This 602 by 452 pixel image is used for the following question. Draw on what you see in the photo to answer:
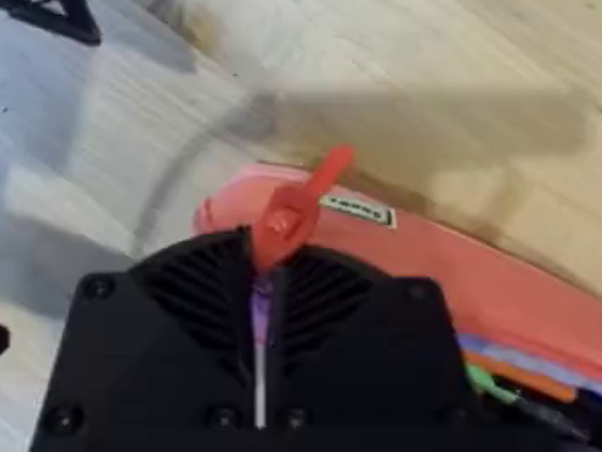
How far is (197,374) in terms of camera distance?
0.142 m

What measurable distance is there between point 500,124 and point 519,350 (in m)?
0.126

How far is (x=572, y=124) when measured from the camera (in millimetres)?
311

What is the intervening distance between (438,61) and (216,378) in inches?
8.50

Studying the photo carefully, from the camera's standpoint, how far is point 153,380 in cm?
14.1

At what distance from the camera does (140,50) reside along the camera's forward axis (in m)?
0.304

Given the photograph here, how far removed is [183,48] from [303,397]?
0.711ft

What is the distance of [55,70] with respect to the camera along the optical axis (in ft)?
1.001

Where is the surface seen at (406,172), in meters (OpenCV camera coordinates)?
(0.050, -0.026, 0.314)

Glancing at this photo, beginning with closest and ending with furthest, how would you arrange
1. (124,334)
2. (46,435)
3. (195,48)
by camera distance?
1. (46,435)
2. (124,334)
3. (195,48)

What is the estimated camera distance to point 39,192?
31.3 cm

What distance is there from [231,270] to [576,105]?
20.8 cm

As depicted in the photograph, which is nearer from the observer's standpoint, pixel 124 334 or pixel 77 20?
pixel 124 334

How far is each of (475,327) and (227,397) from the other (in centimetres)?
11.6

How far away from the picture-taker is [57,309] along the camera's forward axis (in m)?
0.322

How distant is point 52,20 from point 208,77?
131mm

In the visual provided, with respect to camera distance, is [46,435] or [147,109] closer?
[46,435]

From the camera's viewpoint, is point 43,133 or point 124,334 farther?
point 43,133

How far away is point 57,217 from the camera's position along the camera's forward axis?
1.034 feet

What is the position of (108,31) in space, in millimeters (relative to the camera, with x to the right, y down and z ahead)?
(-93, -94, 303)

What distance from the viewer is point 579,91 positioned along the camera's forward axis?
30.9 centimetres

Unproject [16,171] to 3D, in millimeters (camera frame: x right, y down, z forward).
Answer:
(-141, -27, 312)

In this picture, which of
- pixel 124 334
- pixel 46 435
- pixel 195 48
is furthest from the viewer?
pixel 195 48
